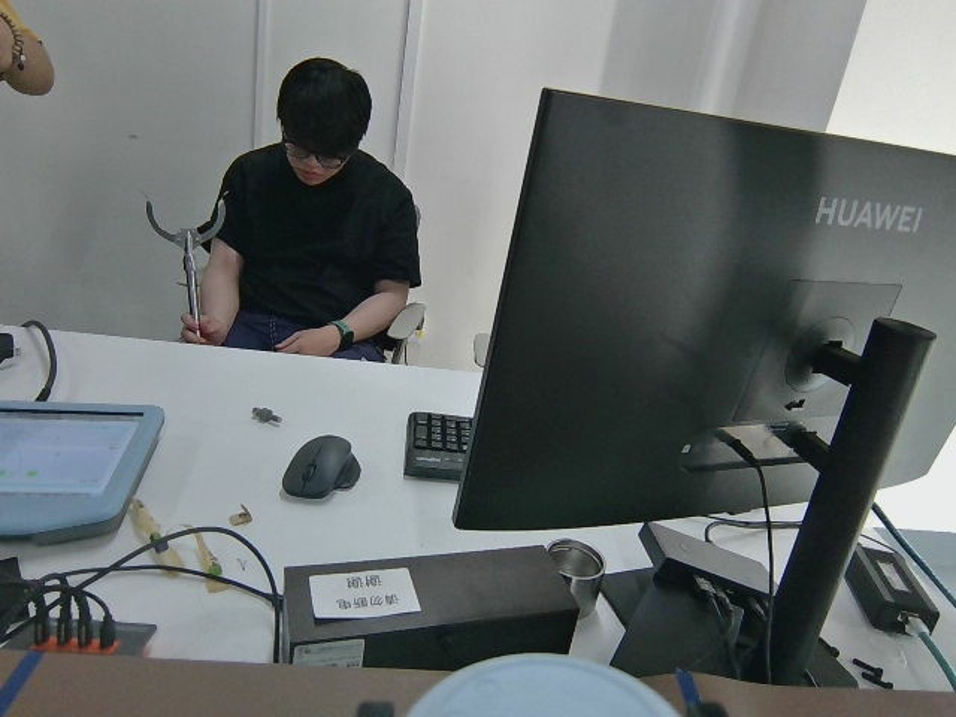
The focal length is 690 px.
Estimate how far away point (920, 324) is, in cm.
55.8
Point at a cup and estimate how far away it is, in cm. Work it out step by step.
Location: (578, 563)
Endpoints: (568, 540), (596, 599)
Size in the image = √((596 − 568)² + (599 − 540)²) = 65 px
Actual size ≈ 6.0 cm
Depth = focal length × actual size / size in the image = 690 × 6.0 / 65 = 63.7 cm
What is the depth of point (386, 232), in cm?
165.6
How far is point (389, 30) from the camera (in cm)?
201.1
